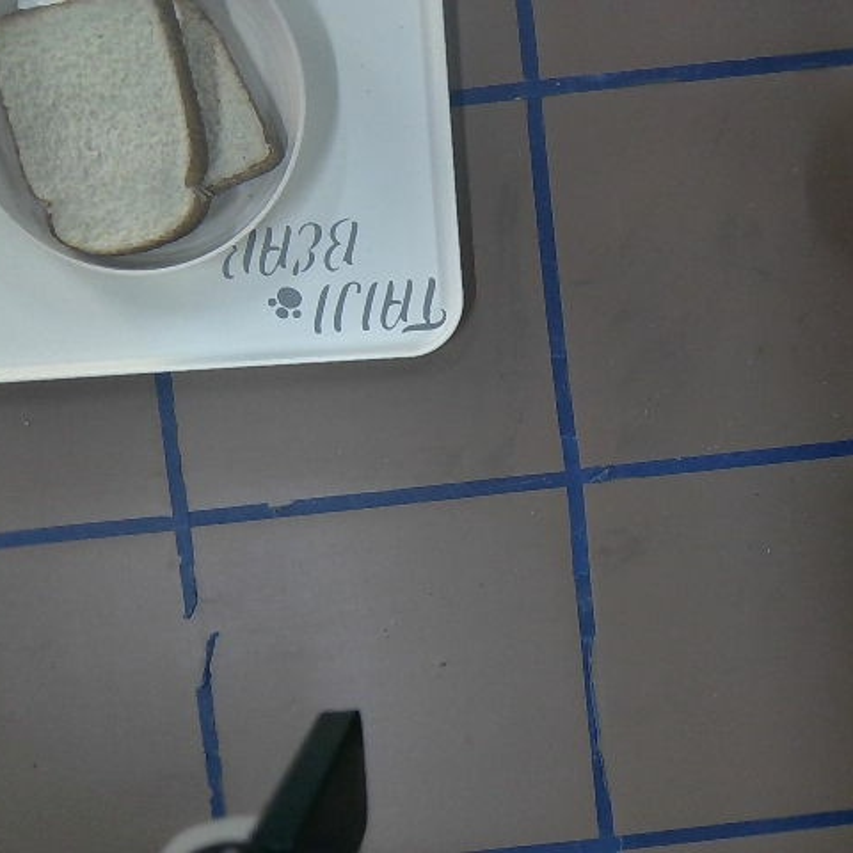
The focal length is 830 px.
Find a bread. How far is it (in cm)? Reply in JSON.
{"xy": [89, 71], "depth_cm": 45.8}
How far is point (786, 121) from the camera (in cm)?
50.8
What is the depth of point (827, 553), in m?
0.53
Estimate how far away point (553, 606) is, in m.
0.53
